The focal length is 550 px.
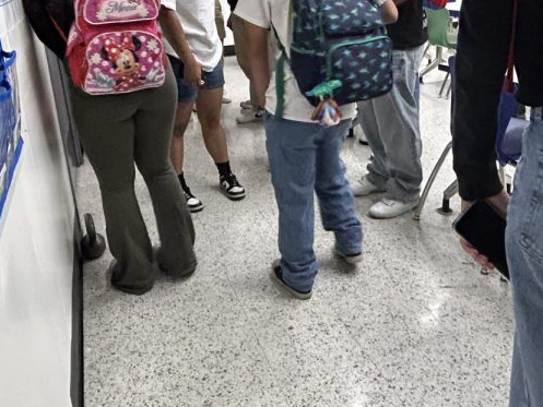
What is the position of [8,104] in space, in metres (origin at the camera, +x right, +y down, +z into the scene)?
(-0.42, -0.16, 0.86)

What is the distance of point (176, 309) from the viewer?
6.02 ft

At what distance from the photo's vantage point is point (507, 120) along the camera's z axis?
5.78ft

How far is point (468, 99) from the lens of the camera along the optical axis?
708 mm

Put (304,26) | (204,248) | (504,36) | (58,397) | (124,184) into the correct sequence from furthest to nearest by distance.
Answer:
(204,248), (124,184), (304,26), (58,397), (504,36)

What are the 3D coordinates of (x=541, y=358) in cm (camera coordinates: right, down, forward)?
(33, 18, 70)

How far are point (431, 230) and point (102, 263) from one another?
1.31m

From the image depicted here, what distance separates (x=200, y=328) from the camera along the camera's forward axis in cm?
175

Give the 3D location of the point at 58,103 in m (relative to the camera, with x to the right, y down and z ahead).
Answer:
(-0.98, -0.47, 2.46)

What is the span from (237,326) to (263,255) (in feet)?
1.38

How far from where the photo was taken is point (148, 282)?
190 centimetres

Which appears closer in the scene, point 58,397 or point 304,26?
point 58,397

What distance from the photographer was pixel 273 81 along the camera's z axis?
4.98 ft

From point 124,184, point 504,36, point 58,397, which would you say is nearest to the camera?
point 504,36

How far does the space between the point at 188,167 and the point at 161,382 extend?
151 centimetres

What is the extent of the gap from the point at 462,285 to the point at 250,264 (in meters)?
0.75

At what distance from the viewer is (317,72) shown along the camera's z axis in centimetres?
142

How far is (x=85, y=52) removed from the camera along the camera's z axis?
53.7 inches

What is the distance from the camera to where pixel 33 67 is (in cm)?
155

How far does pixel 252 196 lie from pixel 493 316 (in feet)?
3.94

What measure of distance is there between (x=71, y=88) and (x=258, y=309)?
2.96 ft

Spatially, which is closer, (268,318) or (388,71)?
(388,71)

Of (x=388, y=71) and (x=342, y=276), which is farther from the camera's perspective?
(x=342, y=276)
